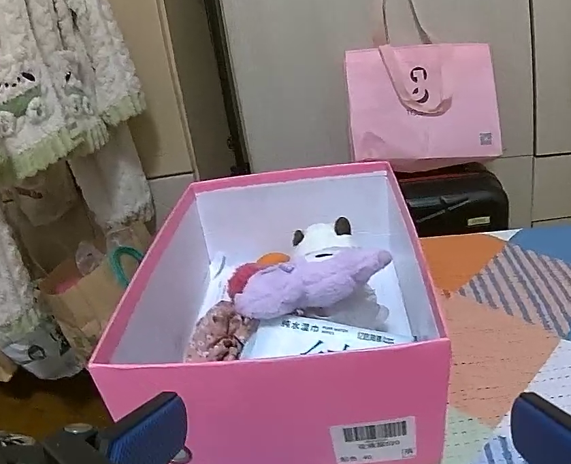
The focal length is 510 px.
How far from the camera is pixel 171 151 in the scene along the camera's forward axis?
1.305 m

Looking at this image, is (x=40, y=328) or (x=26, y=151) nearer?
(x=26, y=151)

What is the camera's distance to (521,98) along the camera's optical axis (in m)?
1.089

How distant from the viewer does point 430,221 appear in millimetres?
988

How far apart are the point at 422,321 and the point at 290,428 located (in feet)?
0.385

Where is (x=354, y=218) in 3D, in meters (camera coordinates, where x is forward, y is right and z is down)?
(0.515, 0.070, -0.014)

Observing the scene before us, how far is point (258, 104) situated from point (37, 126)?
1.617 feet

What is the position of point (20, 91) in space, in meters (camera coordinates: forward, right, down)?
(0.837, -0.501, -0.270)

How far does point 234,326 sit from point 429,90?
0.775 metres

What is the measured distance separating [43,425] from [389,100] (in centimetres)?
125.8

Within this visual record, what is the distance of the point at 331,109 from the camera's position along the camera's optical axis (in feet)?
3.702

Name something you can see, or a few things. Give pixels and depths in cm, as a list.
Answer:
- black suitcase (457, 202): 97.6 cm

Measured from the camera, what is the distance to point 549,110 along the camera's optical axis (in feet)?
3.594

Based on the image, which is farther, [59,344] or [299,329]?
[59,344]

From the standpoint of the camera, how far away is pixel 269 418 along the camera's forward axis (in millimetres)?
269

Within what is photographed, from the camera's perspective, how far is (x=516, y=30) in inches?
40.10

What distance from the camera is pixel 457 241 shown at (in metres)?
0.546

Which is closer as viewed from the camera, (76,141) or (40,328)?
(76,141)
